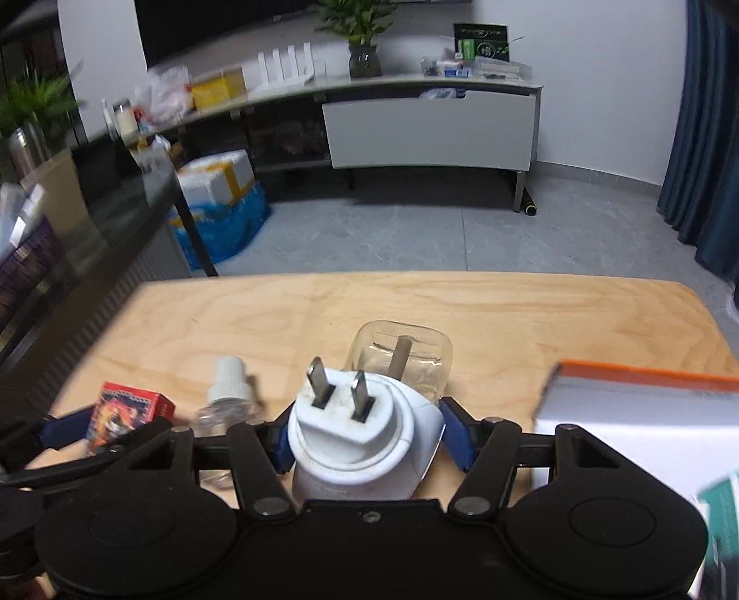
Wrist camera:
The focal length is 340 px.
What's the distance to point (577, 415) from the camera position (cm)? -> 14.8 cm
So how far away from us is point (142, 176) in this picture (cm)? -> 43.7 cm
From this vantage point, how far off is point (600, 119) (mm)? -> 1003 mm
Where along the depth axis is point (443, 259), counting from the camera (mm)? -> 919 mm
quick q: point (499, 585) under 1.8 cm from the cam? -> nope
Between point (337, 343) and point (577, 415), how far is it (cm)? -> 15.1 cm
